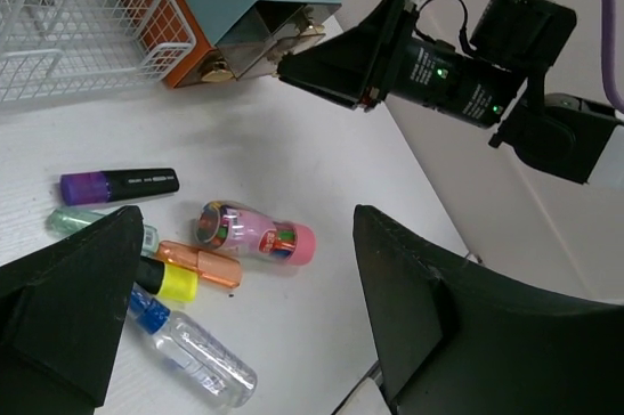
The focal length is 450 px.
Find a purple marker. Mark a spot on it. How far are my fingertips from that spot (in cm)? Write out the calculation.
Where the fingertips would meet: pixel (244, 214), depth ≈ 14.9 cm
Purple marker: pixel (97, 187), depth ≈ 35.0 cm
Forward = object depth − fingertip depth = 35.0 − 14.9 = 20.1 cm
Right of the fingertips ≈ -12.3 cm
Down from the fingertips ≈ 0.1 cm
Straight-line distance = √(forward² + right² + down²) = √(20.1² + (-12.3)² + 0.1²) = 23.6 cm
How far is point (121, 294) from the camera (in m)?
0.13
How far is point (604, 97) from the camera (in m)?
0.64
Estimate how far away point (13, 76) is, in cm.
36.2
